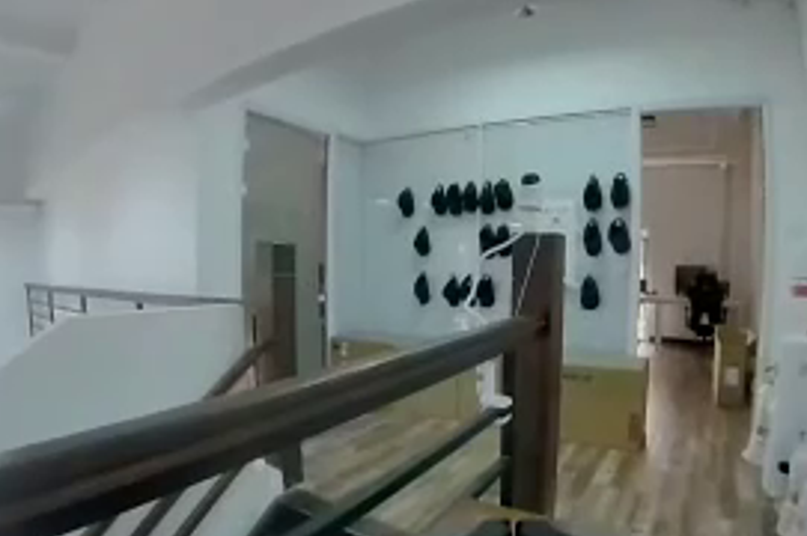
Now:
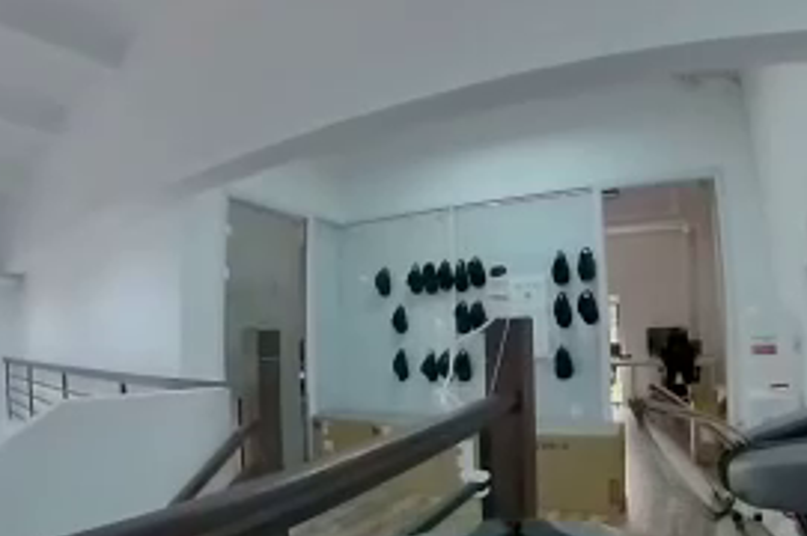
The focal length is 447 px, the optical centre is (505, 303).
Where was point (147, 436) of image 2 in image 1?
[154, 351]
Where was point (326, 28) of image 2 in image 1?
out of view
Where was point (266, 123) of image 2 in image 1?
[282, 25]
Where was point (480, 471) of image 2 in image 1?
[502, 396]
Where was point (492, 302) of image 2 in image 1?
[523, 215]
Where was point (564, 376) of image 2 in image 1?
[590, 307]
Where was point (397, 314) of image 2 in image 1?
[420, 236]
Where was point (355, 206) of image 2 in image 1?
[379, 123]
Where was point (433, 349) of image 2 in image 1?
[455, 274]
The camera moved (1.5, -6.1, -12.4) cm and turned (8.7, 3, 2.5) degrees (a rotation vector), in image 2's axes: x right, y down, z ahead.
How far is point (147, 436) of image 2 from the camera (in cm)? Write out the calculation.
Match in image 1: (154, 351)
Lens distortion: too large to triangulate
Depth ≈ 157.9 cm
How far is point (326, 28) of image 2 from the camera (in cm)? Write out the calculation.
Match in image 1: out of view, so can't triangulate
Depth ≈ 185.5 cm
